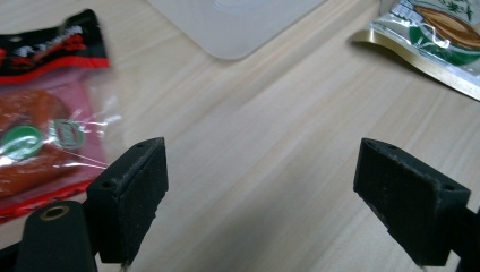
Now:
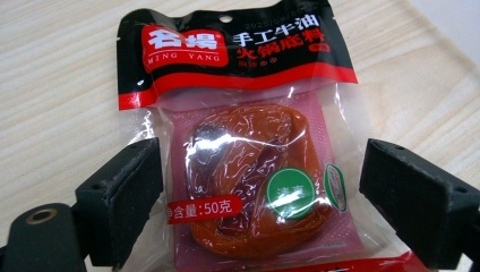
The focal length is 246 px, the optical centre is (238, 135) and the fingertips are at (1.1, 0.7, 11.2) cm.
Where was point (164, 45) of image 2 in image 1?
out of view
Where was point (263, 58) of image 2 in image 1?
[35, 62]
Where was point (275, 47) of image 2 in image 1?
[46, 52]
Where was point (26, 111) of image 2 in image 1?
out of view
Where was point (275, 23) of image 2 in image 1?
[53, 36]
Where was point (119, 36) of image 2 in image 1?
out of view
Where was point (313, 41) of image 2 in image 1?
[71, 43]
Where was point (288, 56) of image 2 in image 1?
[52, 57]
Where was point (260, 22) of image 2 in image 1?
[43, 37]
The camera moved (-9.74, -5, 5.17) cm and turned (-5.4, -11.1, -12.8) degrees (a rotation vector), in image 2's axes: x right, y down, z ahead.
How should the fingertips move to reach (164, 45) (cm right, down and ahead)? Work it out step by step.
In image 1: out of view, so can't triangulate
Depth by eye: about 11.8 cm
Right of the camera = (x - centre x) * depth / focal length = (164 - 238) * 11.8 / 246 = -3.5 cm
Down from the camera = (y - centre y) * depth / focal length = (45 - 135) * 11.8 / 246 = -4.3 cm
Offset = (right, down, depth) - fingertips = (-3.5, -4.3, 11.8) - (1.1, 0.7, 11.2) = (-4.6, -5.0, 0.6) cm
If I closed now, would that point be between the fingertips? no
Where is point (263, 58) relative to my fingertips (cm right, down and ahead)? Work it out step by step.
In image 1: (35, 62)
Lens distortion: small
Corrected for the turn = (35, 62) rotated by (5.4, 11.1, 12.8) degrees = (120, 11)
Shift in x = 120 - 263 = -143 px
Pixels from centre = 120 - 238 = -118 px
Depth = (focal length * move right - pixels from centre * move ahead) / shift = (246 * (-9.74) - (-118) * 5.17) / (-143) = (-2396.04 - (-610.06)) / (-143) = -1785.98 / (-143) = 12.5 cm
Right of the camera = (x - centre x) * depth / focal length = (263 - 238) * 12.5 / 246 = 1.3 cm
Down from the camera = (y - centre y) * depth / focal length = (58 - 135) * 12.5 / 246 = -3.9 cm
Offset = (right, down, depth) - fingertips = (1.3, -3.9, 12.5) - (1.1, 0.7, 11.2) = (0.2, -4.6, 1.3) cm
If I closed now, would that point be between the fingertips? no
